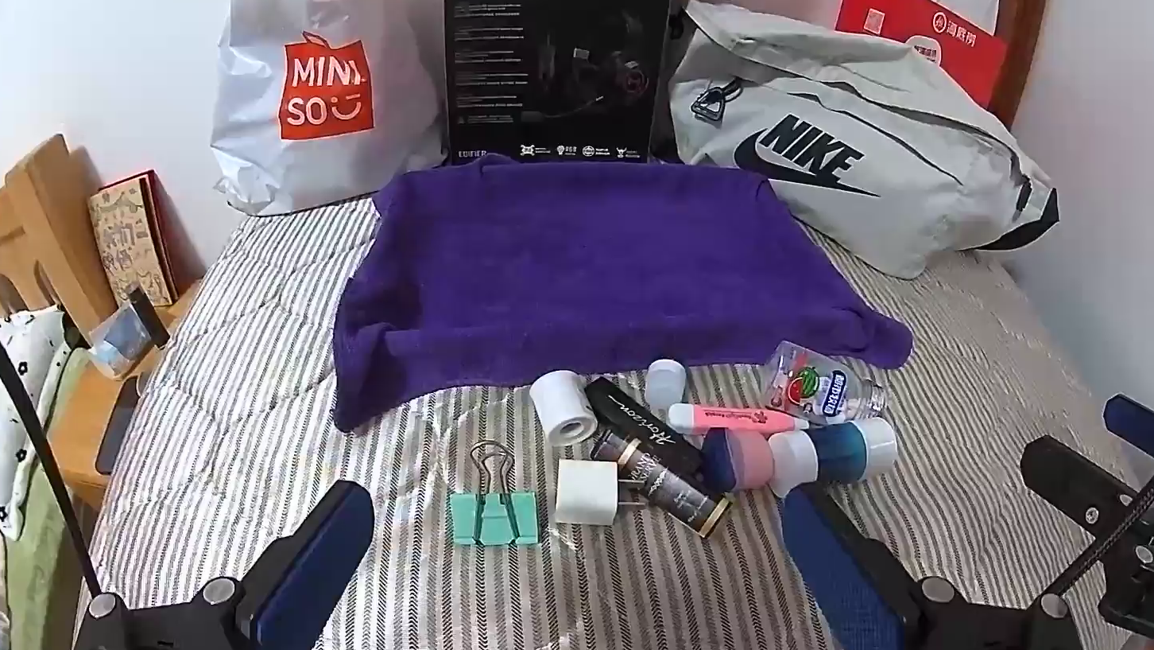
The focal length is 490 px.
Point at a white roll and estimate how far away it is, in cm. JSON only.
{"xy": [584, 484], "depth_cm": 17.5}
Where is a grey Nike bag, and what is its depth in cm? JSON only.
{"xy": [871, 143], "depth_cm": 35.2}
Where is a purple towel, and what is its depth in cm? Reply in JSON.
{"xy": [500, 272], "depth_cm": 29.6}
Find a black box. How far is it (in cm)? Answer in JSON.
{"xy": [553, 32], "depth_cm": 38.5}
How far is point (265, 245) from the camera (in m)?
0.33
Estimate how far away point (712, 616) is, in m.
0.15
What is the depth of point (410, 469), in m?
0.18
